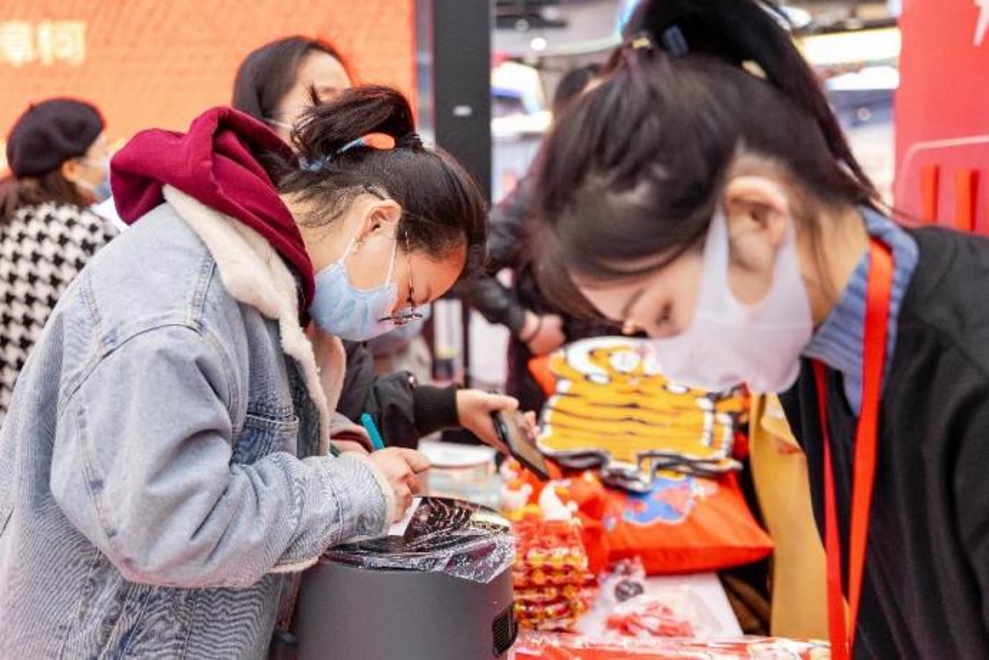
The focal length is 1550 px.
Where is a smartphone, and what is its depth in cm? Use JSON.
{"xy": [521, 442], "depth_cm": 180.7}
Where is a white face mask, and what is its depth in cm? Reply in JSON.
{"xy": [741, 326], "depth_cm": 124.5}
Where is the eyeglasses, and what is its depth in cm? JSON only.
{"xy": [410, 302], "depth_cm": 159.2}
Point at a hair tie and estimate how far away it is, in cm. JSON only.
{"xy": [369, 142], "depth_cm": 159.0}
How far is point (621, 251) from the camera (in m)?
1.210
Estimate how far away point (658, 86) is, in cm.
119.1
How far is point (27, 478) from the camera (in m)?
1.416
